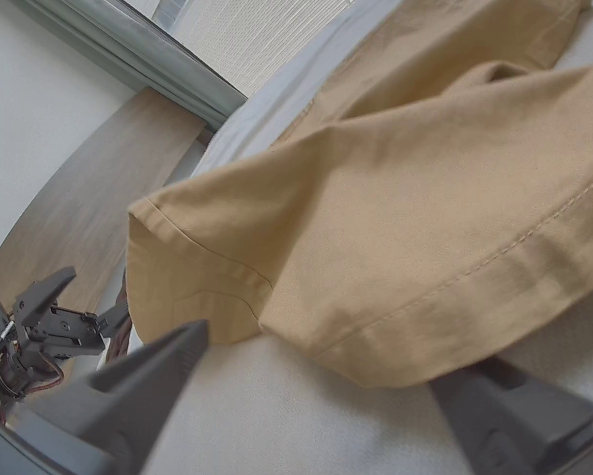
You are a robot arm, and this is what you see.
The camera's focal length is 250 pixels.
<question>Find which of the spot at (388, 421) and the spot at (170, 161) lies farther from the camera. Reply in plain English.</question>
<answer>The spot at (170, 161) is further.</answer>
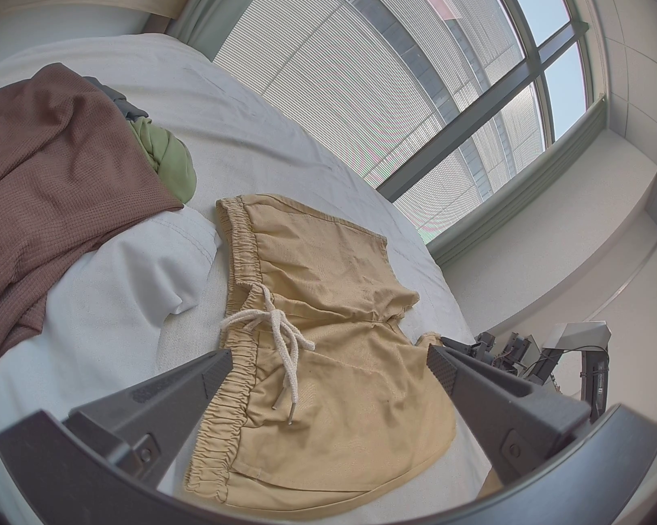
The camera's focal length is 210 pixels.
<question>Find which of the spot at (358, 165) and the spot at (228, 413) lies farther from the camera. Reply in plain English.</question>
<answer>The spot at (358, 165) is further.</answer>
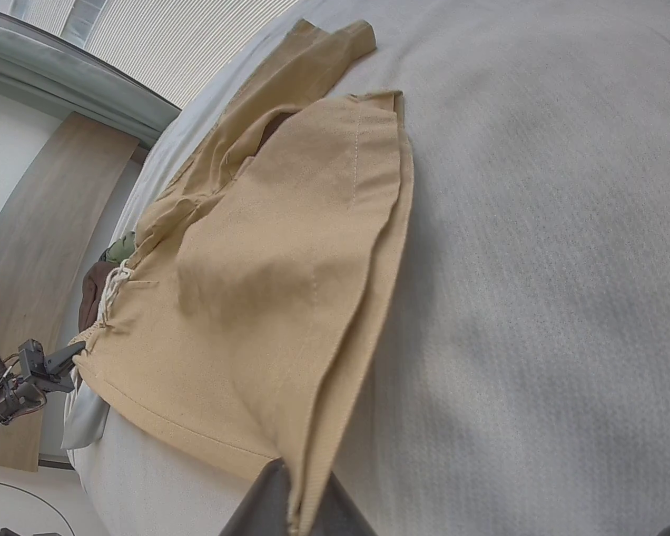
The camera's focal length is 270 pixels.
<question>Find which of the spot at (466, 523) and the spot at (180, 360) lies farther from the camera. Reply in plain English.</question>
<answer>The spot at (180, 360) is further.</answer>
